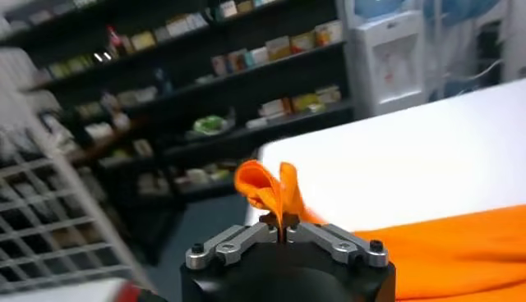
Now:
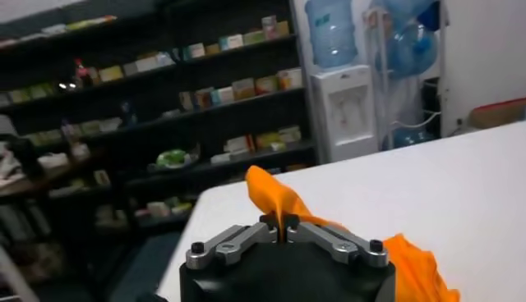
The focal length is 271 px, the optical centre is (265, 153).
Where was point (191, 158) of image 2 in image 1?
[227, 124]
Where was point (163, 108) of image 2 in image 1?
[196, 74]
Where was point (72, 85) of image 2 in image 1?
[107, 56]
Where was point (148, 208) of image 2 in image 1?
[187, 175]
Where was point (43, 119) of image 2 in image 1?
[83, 92]
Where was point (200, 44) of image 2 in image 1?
[232, 2]
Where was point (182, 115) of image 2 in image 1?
[215, 80]
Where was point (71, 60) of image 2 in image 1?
[104, 28]
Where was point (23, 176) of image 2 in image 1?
[75, 146]
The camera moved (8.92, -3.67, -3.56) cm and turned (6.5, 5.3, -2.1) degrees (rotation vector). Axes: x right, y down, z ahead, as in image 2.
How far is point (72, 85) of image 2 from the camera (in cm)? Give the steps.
In image 1: (107, 56)
Lens distortion: small
Without the rotation = (107, 56) rotated by (-6.5, -5.3, 2.1) degrees = (81, 79)
Disparity in x = 81 - 72 = 9 px, too small to triangulate
Depth by eye ≈ 172.9 cm
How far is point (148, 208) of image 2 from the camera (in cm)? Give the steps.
In image 1: (187, 175)
Lens distortion: small
Without the rotation = (187, 175) rotated by (-6.5, -5.3, 2.1) degrees = (156, 204)
Disparity in x = 156 - 148 = 8 px, too small to triangulate
Depth by eye ≈ 202.3 cm
